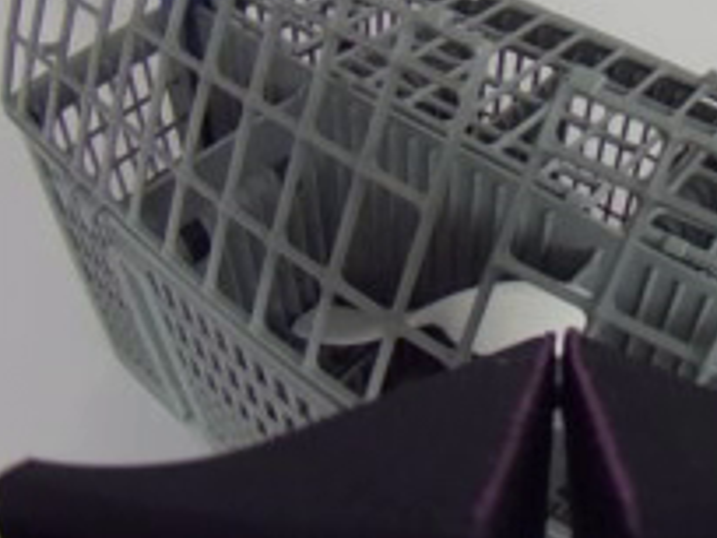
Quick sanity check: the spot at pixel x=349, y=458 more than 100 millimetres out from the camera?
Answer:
No.
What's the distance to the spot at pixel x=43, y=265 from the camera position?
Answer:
About 34.2 centimetres.
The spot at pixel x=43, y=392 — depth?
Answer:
About 29.7 centimetres.
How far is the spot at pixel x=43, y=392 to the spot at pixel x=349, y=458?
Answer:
About 26.8 centimetres.
